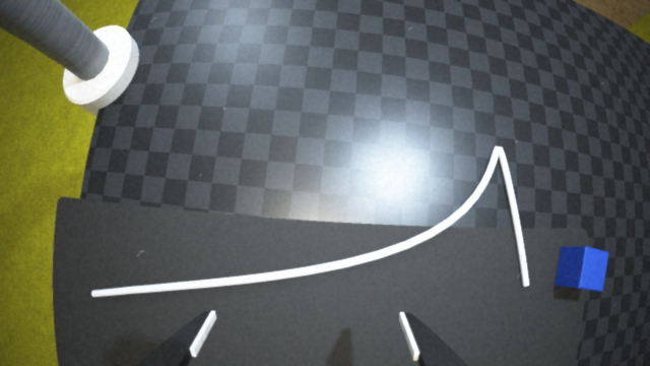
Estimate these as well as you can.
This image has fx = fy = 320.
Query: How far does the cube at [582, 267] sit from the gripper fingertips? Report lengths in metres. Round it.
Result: 0.23 metres.
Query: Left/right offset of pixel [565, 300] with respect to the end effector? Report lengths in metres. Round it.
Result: Right: 0.24 metres.
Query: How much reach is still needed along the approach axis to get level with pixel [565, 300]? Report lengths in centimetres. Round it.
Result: 7 centimetres.
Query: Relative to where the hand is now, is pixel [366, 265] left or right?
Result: Right.
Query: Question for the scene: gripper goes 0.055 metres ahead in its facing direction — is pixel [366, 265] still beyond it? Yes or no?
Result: Yes.
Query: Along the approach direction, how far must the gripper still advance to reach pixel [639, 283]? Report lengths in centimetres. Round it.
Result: 7 centimetres.
